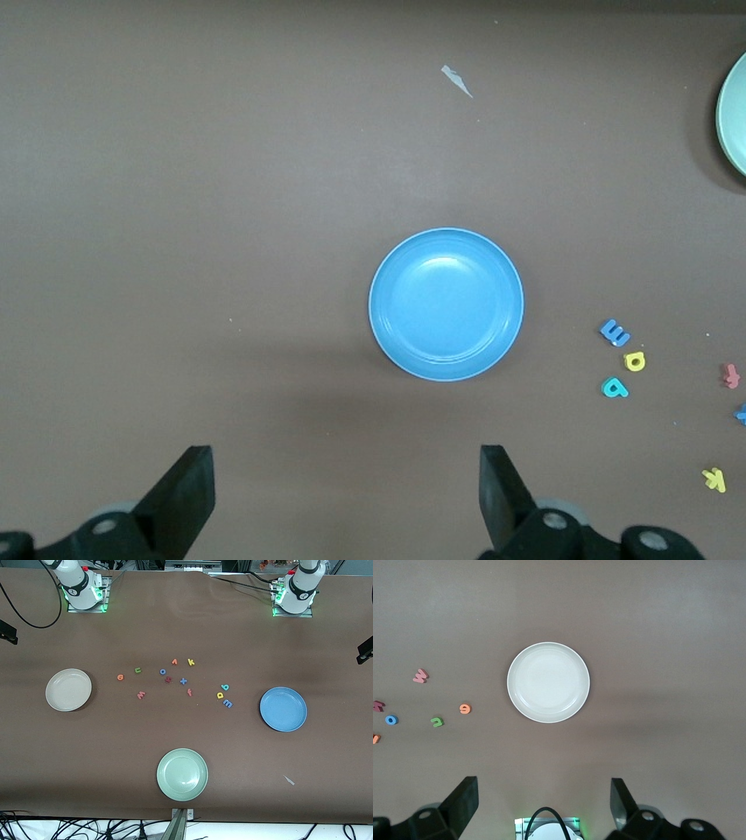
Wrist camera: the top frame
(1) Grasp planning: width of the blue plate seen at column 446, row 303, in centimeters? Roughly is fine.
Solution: 20 cm
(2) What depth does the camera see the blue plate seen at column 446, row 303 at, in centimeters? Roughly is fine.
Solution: 59 cm
